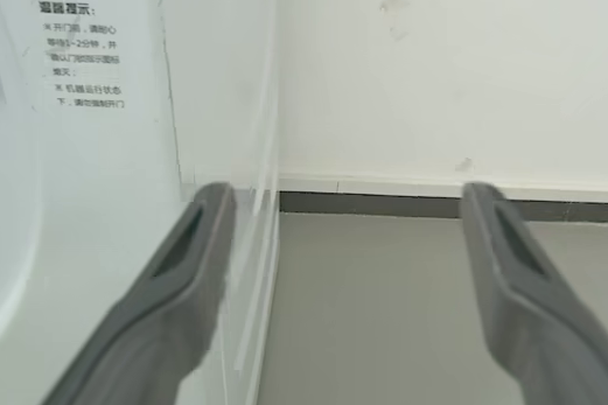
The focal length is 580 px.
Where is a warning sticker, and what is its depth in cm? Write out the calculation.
Position in the image: (81, 67)
Endpoints: (73, 0), (89, 111)
Apparent size = √((89 − 73)² + (111 − 0)²) = 112 px
Physical size ≈ 4.9 cm
Distance from the camera = focal length × physical size ÷ apparent size = 580 × 4.9 ÷ 112 = 25.4 cm
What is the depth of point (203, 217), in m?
0.099
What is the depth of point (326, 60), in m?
0.907
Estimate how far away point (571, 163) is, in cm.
97.2
